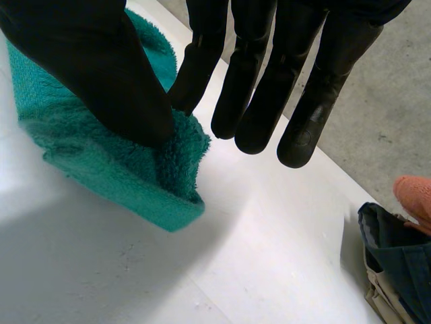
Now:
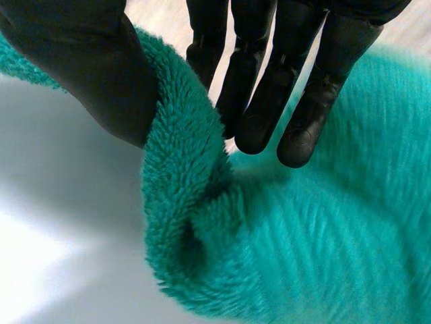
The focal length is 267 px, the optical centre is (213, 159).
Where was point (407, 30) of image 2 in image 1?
out of view
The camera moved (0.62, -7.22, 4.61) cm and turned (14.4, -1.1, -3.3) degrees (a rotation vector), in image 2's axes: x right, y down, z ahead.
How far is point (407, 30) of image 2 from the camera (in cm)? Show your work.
Same point in image 1: out of view, so can't triangulate
Depth ≈ 49.8 cm
